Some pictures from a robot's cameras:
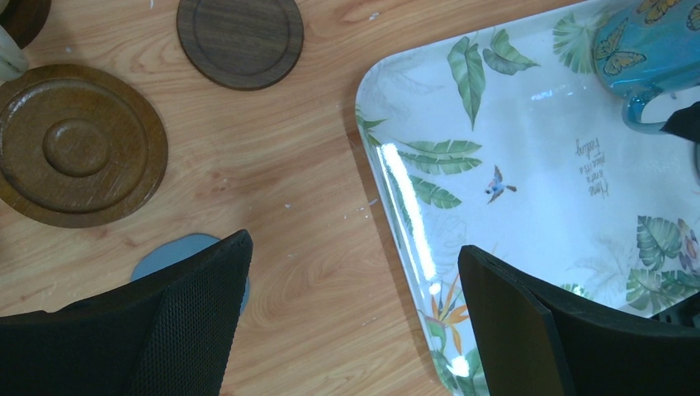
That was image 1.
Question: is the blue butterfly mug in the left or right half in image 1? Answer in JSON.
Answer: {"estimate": "right"}

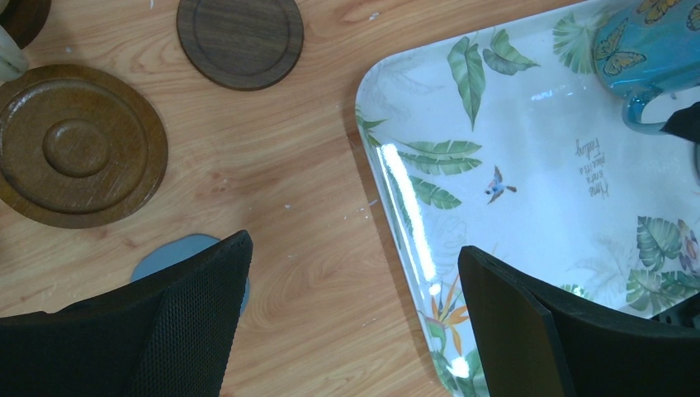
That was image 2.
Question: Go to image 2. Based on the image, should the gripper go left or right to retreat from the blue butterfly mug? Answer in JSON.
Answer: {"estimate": "left"}

